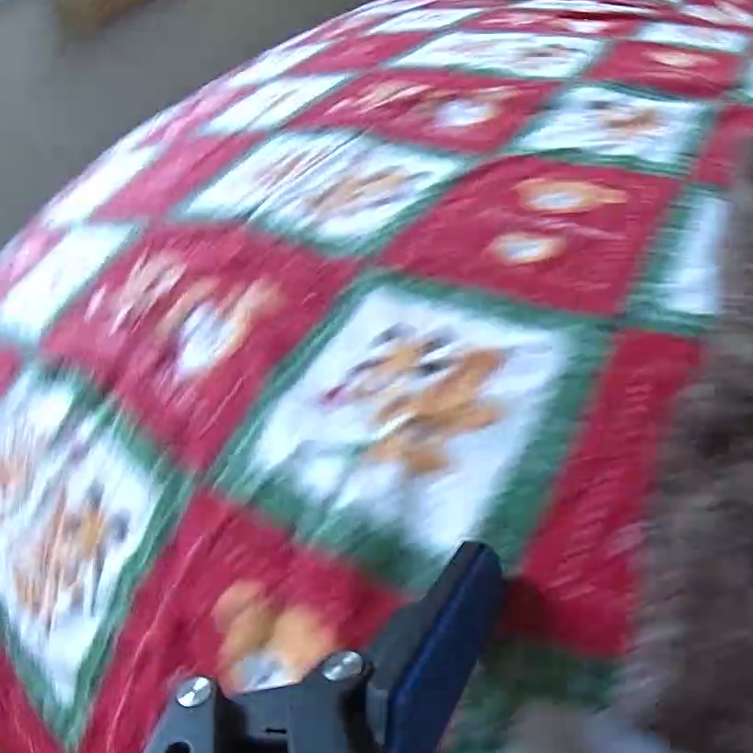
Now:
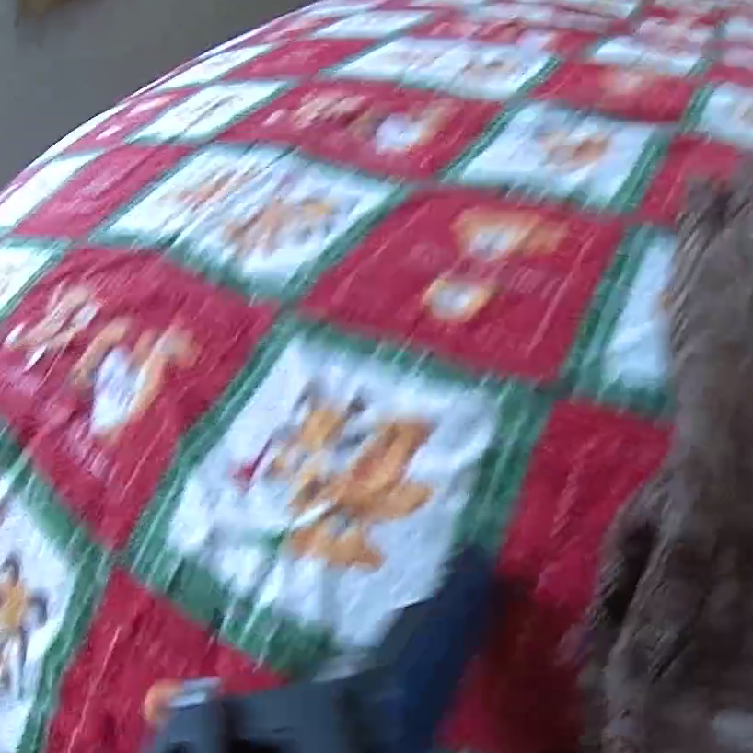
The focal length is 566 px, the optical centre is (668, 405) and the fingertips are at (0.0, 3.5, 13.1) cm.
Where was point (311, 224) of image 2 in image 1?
[386, 193]
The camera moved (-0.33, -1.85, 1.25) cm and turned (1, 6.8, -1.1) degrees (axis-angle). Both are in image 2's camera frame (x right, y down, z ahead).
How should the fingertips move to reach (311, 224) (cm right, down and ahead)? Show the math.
Match in image 1: (386, 193)
Lens distortion: significant, but it mostly cancels in the depth
With the camera's turn undone = (386, 193) rotated by (-1, -6.8, 1.1) degrees = (303, 183)
Shift in y = 183 − 224 = -41 px
Pixels from centre = 183 − 405 = -222 px
Depth = (focal length × move down − pixels from centre × move ahead) ÷ shift = (566 × (-1.85) − (-222) × 1.25) ÷ (-41) = (-1047.1 − (-277.5)) ÷ (-41) = -769.6 ÷ (-41) = 18.8 cm
Right of the camera ≈ -14.5 cm
Down from the camera ≈ -7.4 cm
From the fingertips = (right, down, depth) − fingertips = (-14.5, -7.4, 18.8) − (0.0, 3.5, 13.1) = (-14.5, -10.9, 5.7) cm
Between the fingers? no
